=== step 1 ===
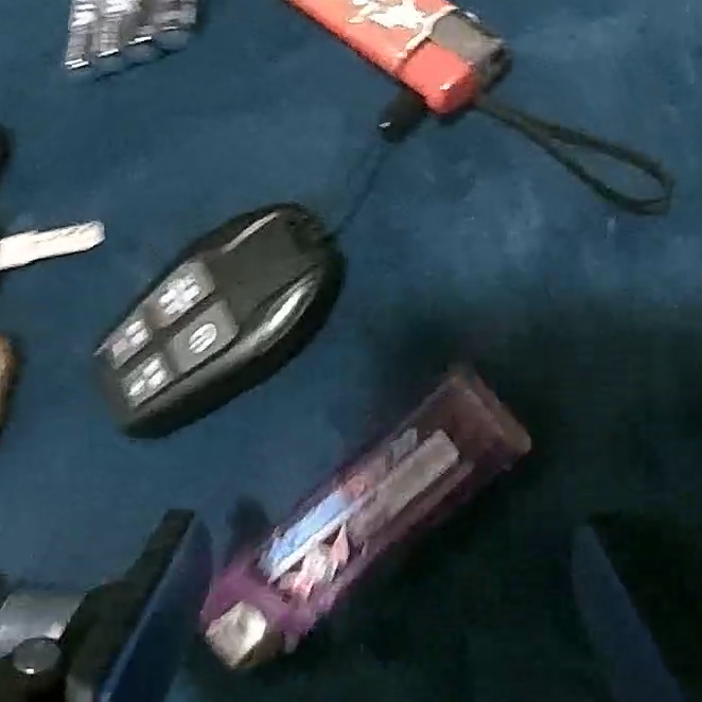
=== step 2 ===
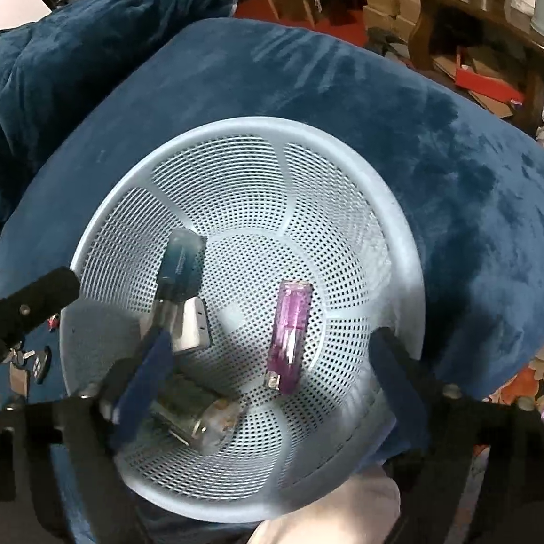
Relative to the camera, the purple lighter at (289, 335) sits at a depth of 190 mm.
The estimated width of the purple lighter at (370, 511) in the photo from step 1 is 19 mm.
